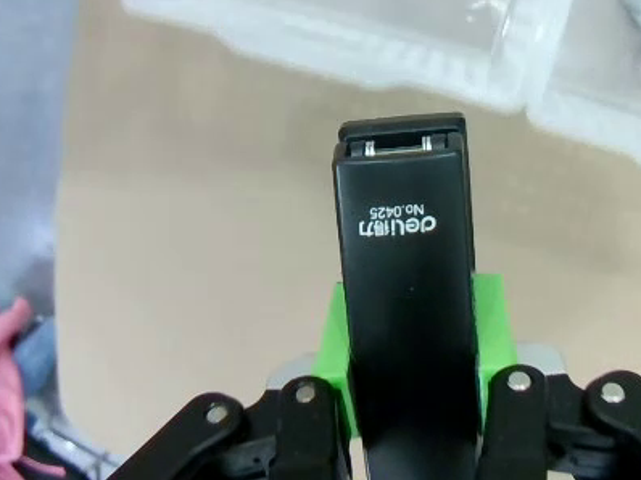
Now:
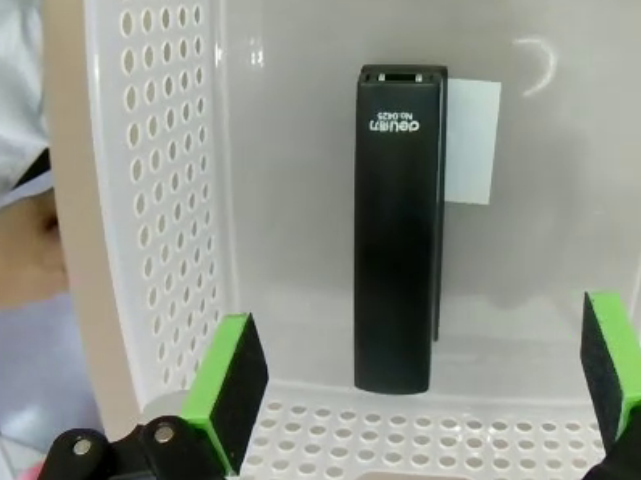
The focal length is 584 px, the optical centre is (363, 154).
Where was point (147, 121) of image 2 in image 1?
out of view
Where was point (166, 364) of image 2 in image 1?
out of view
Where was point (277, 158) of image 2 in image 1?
out of view
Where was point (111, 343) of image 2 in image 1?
out of view
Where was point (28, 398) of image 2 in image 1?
out of view
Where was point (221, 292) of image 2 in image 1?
out of view
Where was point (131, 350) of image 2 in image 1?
out of view
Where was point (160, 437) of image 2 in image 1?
on the gripper
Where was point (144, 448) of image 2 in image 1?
on the gripper
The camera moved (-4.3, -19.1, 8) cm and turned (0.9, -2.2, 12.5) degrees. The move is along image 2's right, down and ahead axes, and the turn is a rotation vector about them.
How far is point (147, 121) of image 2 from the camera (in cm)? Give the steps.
Match in image 1: out of view, so can't triangulate
Depth ≈ 18.8 cm
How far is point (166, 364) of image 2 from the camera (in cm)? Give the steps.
Match in image 1: out of view, so can't triangulate
Depth ≈ 20.9 cm
